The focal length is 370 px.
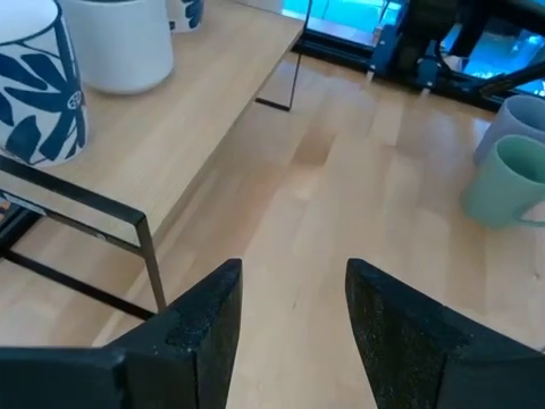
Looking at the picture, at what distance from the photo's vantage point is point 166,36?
13.96 inches

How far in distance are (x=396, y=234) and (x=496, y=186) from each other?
13.6 cm

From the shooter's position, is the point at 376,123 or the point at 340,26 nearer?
the point at 376,123

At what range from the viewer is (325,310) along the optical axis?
0.41 m

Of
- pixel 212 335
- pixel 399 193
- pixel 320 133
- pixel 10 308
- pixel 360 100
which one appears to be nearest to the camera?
pixel 212 335

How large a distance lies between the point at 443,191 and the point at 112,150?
1.505 ft

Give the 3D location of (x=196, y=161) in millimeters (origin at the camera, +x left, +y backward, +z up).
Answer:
(66, -317, 37)

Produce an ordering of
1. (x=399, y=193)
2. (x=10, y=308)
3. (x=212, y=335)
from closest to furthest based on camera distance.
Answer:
(x=212, y=335), (x=10, y=308), (x=399, y=193)

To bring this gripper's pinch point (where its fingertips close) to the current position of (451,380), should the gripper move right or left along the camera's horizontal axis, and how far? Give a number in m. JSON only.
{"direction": "right", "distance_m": 0.021}

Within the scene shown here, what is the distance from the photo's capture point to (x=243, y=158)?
53.9 centimetres

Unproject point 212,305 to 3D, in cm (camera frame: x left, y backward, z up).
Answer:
(1.2, -7.3, -2.0)

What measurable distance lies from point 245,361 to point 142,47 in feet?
1.03

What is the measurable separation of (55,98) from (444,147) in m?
0.57

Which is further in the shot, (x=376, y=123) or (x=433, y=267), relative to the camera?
(x=376, y=123)

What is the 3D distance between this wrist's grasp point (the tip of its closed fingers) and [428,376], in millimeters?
52

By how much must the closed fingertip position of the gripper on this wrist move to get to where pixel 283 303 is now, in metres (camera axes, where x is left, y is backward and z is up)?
(-0.005, -0.294, -0.089)

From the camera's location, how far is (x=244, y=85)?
0.40 meters

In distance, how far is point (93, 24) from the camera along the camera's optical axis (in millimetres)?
299

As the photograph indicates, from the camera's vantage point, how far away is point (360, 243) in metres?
0.47

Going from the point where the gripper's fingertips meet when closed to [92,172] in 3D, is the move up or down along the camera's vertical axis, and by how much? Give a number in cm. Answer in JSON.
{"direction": "up", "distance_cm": 4.6}

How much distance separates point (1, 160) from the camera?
0.812ft

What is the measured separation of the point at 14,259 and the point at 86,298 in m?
0.10

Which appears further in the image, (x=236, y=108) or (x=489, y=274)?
(x=489, y=274)

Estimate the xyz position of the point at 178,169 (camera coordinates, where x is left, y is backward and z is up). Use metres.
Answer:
(0.079, -0.308, 0.029)

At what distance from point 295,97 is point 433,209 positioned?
0.985 feet

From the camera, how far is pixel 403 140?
617mm

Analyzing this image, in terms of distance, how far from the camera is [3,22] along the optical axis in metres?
0.23
